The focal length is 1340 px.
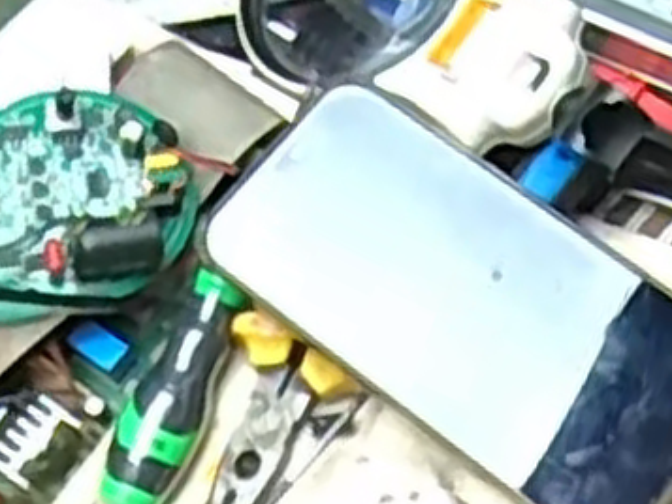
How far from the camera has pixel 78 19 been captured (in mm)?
476

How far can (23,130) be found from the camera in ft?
1.42

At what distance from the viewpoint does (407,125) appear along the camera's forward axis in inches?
16.98

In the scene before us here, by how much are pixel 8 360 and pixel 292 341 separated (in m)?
0.08

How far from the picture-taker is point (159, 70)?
0.46 m

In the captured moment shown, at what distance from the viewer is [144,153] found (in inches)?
17.17

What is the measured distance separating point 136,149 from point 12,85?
54mm

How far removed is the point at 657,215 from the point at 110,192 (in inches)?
7.18

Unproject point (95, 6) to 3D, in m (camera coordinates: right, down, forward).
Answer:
(-0.084, -0.087, 0.483)

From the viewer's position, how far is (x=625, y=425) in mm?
387

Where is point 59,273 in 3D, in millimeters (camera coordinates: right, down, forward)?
(-82, 6, 417)

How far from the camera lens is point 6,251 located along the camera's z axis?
42.0 centimetres

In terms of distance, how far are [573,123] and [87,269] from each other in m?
0.15

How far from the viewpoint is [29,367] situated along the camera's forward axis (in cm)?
42.8

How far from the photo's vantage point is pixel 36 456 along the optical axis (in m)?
0.42

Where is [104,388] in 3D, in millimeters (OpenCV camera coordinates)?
(-72, 42, 437)
